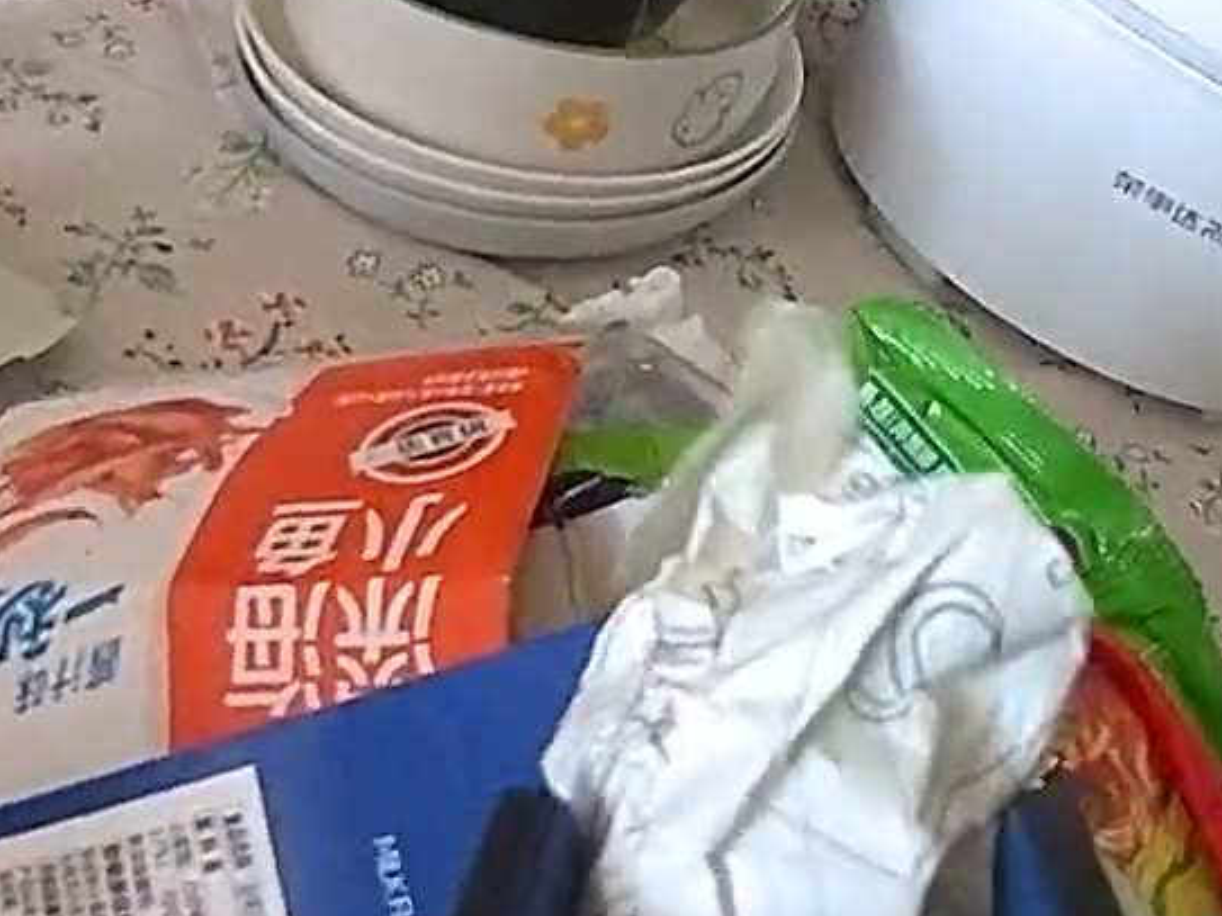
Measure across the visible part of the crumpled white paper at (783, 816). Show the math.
Physical size ≈ 3.7 cm
Edges: (561, 804), (997, 829)
Size in the image = √((997 - 561)² + (829 - 804)²) = 437 px
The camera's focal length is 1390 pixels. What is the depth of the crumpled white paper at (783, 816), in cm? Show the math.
Depth = focal length · physical size / size in the image = 1390 · 3.7 / 437 = 11.8 cm
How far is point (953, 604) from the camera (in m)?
0.119
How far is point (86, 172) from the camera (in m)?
0.346
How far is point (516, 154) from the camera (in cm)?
34.1
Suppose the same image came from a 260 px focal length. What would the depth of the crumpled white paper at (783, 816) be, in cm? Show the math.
Depth = focal length · physical size / size in the image = 260 · 3.7 / 437 = 2.2 cm
